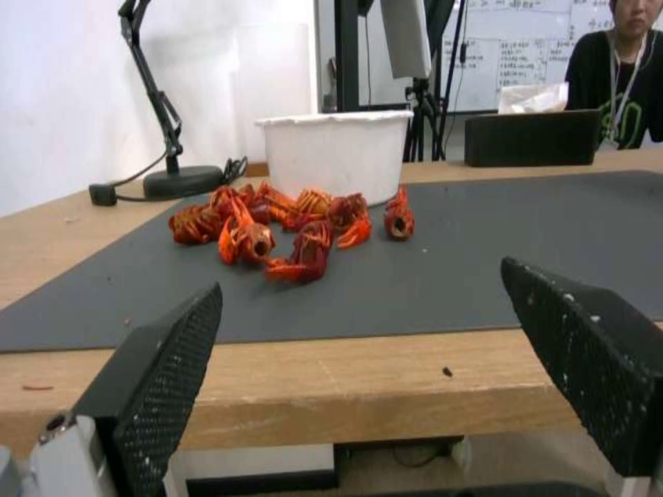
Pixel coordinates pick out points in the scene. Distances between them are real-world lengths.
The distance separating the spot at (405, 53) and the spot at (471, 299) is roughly 134.6 cm.
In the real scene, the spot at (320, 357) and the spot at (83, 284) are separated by 23.5 cm, point to point.
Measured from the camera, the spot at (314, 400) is 16.2 cm away.
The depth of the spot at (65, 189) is 80.3 cm.
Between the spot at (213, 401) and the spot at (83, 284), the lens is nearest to the spot at (213, 401).
